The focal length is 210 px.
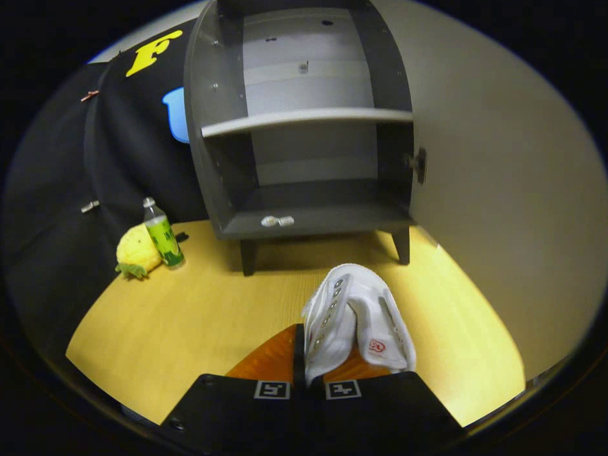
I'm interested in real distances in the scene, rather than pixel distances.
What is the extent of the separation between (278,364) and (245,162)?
523 millimetres

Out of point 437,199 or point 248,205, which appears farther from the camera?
point 248,205

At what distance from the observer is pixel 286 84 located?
0.446 meters

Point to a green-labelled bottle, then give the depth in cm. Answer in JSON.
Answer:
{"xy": [162, 232], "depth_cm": 44.4}

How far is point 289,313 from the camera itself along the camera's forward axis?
13.06 inches

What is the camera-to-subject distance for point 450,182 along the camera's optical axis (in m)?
0.208

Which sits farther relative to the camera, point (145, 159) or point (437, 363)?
point (145, 159)

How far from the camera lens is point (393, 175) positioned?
0.424 metres

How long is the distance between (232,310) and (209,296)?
74 millimetres

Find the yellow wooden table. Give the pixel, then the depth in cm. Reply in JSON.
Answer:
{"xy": [195, 326], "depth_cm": 30.6}

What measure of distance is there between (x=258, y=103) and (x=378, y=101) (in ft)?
1.023

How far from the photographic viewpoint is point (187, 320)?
32.1 cm

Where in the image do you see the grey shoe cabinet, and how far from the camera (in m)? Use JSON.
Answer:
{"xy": [305, 120], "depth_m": 0.285}

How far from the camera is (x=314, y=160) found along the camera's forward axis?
0.587 meters

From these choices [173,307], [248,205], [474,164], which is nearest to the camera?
[474,164]

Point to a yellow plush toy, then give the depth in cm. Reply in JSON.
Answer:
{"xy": [136, 252], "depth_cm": 44.1}

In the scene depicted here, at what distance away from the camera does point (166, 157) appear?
63.4cm

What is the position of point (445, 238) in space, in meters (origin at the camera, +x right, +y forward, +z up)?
(0.184, 0.232, -0.013)

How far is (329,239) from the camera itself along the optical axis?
1.798 feet

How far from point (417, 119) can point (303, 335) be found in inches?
13.50

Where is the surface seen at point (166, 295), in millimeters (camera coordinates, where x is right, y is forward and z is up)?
(-316, 389, -170)

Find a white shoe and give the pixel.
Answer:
(358, 320)
